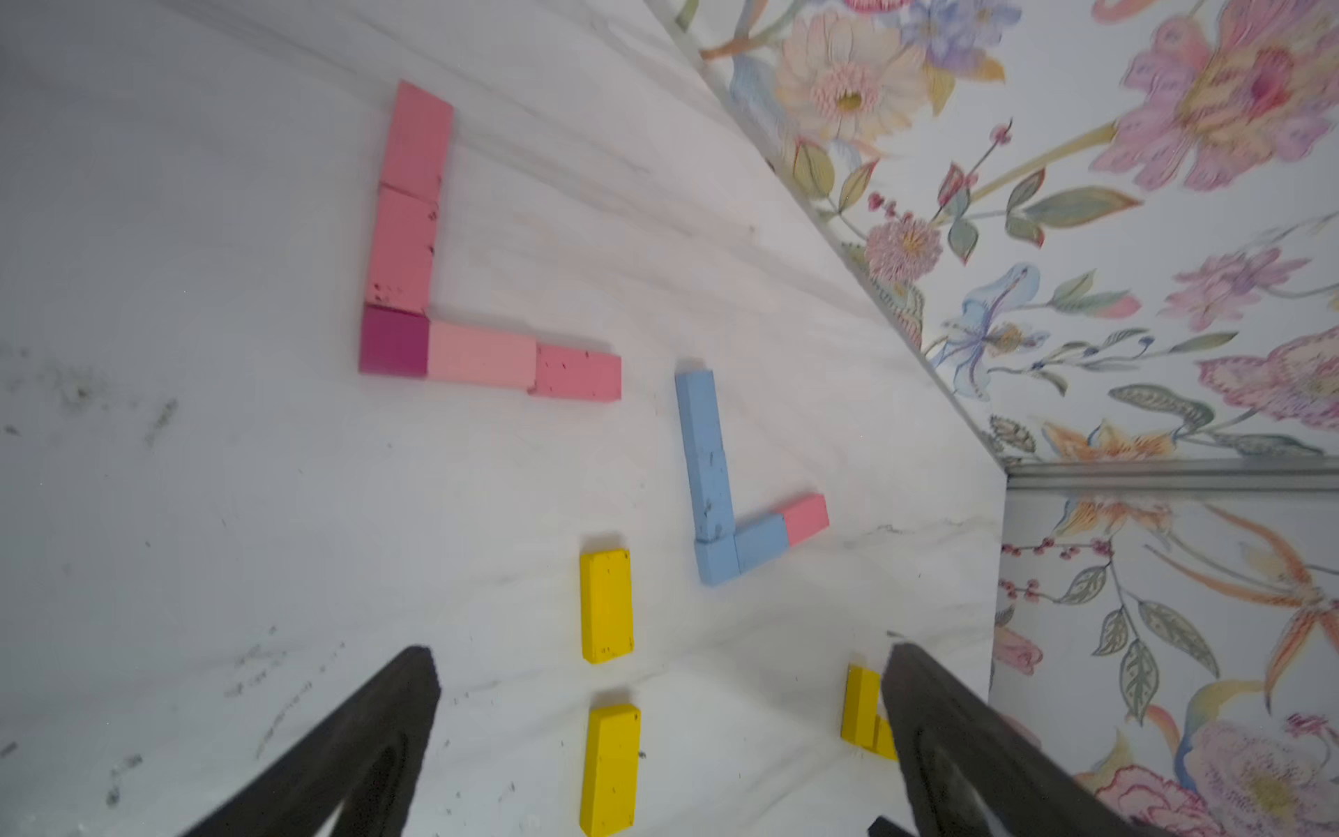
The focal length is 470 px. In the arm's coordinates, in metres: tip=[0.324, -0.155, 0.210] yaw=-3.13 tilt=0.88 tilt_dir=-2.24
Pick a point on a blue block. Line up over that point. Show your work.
Blue block: at (760, 542)
Where the gripper would land: (439, 565)
Offset right in the image ≈ 0.234 m
Offset up in the image ≈ -0.001 m
Image right, in the arm's axes = (cos(yaw), sin(yaw)) = (cos(-3.13), sin(-3.13)) = (-1.000, -0.012)
Image up, in the arm's axes = (-sin(yaw), cos(yaw)) = (0.012, -1.000)
Move = offset right × image right + offset up × image up = 0.234 × (-1.000, -0.012) + (-0.001) × (0.012, -1.000) = (-0.234, -0.002) m
Goal = tip + move = (0.324, -0.155) + (-0.234, -0.002) = (0.090, -0.157) m
Distance to move = √((-0.234)² + (-0.002)²) = 0.234 m
Lined up already (within 0.02 m)? 0.234 ≥ 0.02, so no
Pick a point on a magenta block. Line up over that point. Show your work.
Magenta block: at (392, 353)
Where the gripper would land: (439, 565)
Offset right in the image ≈ -0.033 m
Offset up in the image ≈ 0.101 m
Image right, in the arm's axes = (cos(yaw), sin(yaw)) = (cos(-3.13), sin(-3.13)) = (-1.000, -0.012)
Image up, in the arm's axes = (-sin(yaw), cos(yaw)) = (0.012, -1.000)
Move = offset right × image right + offset up × image up = -0.033 × (-1.000, -0.012) + 0.101 × (0.012, -1.000) = (0.034, -0.101) m
Goal = tip + move = (0.324, -0.155) + (0.034, -0.101) = (0.358, -0.256) m
Distance to move = √(0.034² + (-0.101)²) = 0.107 m
Lined up already (within 0.02 m)? 0.107 ≥ 0.02, so no
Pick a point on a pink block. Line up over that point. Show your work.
Pink block: at (471, 356)
Where the gripper would land: (439, 565)
Offset right in the image ≈ 0.005 m
Offset up in the image ≈ 0.106 m
Image right, in the arm's axes = (cos(yaw), sin(yaw)) = (cos(-3.13), sin(-3.13)) = (-1.000, -0.012)
Image up, in the arm's axes = (-sin(yaw), cos(yaw)) = (0.012, -1.000)
Move = offset right × image right + offset up × image up = 0.005 × (-1.000, -0.012) + 0.106 × (0.012, -1.000) = (-0.004, -0.106) m
Goal = tip + move = (0.324, -0.155) + (-0.004, -0.106) = (0.320, -0.261) m
Distance to move = √((-0.004)² + (-0.106)²) = 0.106 m
Lined up already (within 0.02 m)? 0.106 ≥ 0.02, so no
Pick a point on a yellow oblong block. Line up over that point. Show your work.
Yellow oblong block: at (616, 725)
Where the gripper would land: (439, 565)
Offset right in the image ≈ 0.103 m
Offset up in the image ≈ -0.094 m
Image right, in the arm's axes = (cos(yaw), sin(yaw)) = (cos(-3.13), sin(-3.13)) = (-1.000, -0.012)
Image up, in the arm's axes = (-sin(yaw), cos(yaw)) = (0.012, -1.000)
Move = offset right × image right + offset up × image up = 0.103 × (-1.000, -0.012) + (-0.094) × (0.012, -1.000) = (-0.104, 0.093) m
Goal = tip + move = (0.324, -0.155) + (-0.104, 0.093) = (0.220, -0.062) m
Distance to move = √((-0.104)² + 0.093²) = 0.140 m
Lined up already (within 0.02 m)? 0.140 ≥ 0.02, so no
